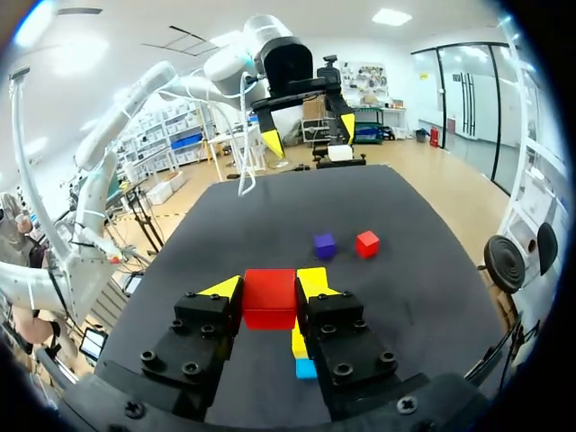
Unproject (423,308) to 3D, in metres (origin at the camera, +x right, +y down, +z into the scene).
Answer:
(0.210, 0.140, 0.183)

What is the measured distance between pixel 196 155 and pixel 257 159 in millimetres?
2211

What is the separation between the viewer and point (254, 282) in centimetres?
10.3

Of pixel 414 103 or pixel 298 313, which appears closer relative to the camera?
pixel 298 313

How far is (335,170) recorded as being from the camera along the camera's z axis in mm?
616

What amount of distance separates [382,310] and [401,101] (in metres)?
4.953

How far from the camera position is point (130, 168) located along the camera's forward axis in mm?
1126

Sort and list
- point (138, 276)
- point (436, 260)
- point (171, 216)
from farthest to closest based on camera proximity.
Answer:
1. point (171, 216)
2. point (138, 276)
3. point (436, 260)

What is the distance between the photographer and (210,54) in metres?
2.989

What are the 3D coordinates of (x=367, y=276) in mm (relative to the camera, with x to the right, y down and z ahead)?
(143, 105, 262)

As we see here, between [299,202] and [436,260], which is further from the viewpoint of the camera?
[299,202]

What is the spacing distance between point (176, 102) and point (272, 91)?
491.9 centimetres

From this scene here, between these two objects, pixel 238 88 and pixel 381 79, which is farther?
pixel 381 79

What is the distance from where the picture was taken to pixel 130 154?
10.800 feet

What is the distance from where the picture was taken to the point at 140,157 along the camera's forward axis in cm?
268.8

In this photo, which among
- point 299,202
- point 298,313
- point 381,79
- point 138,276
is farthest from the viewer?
point 381,79

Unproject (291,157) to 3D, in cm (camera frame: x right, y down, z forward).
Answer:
(26.4, -92.4, 330.5)

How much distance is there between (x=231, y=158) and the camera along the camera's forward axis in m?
3.845

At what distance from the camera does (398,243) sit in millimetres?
301

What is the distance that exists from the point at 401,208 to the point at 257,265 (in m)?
0.352

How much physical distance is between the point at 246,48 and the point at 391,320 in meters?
0.546

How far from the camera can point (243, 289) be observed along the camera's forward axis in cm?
9.8

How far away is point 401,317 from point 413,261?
112 mm
